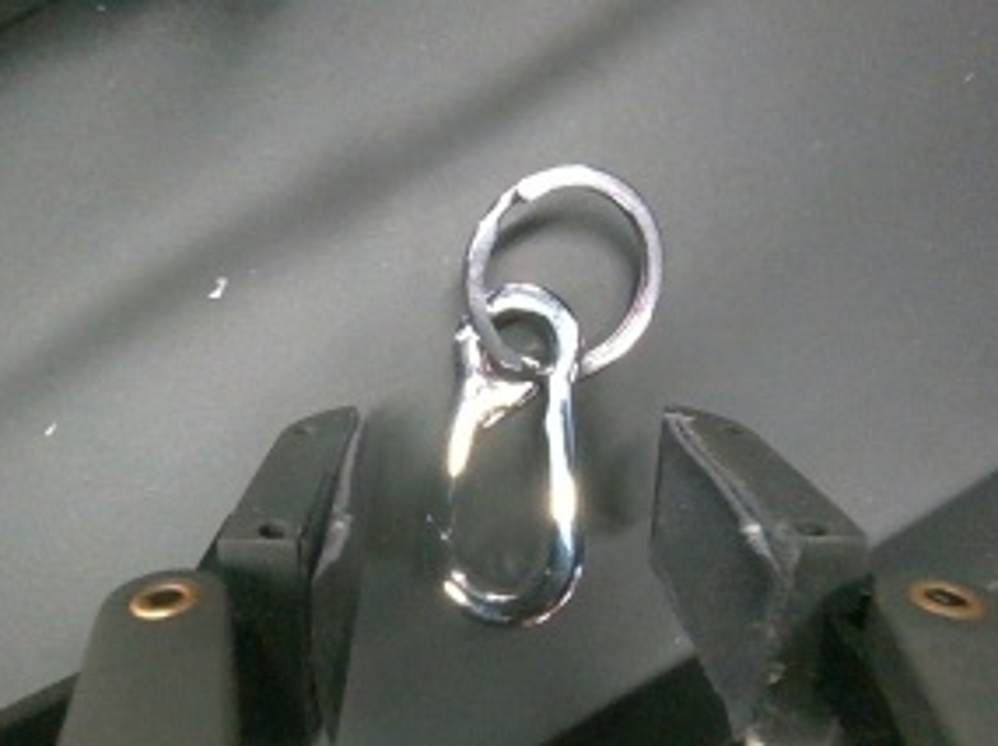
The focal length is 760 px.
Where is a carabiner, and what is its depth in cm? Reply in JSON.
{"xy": [491, 394], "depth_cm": 11.6}
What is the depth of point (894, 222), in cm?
11.8
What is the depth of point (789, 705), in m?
0.073
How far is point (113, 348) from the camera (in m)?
0.115
